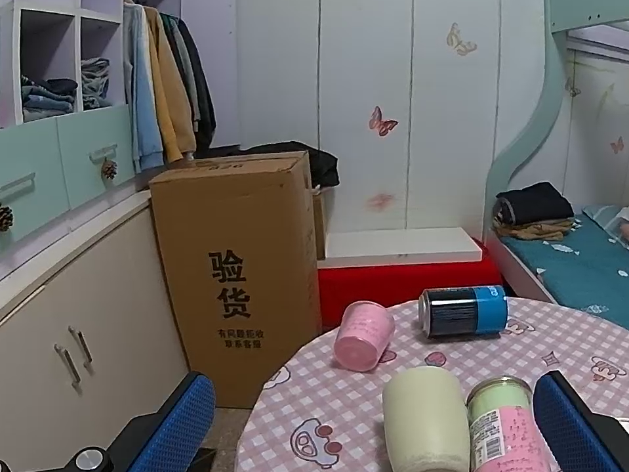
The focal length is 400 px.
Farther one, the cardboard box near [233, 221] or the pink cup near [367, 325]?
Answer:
The cardboard box.
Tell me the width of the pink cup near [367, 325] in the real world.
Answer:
61 millimetres.
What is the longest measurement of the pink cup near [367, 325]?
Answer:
88 millimetres.
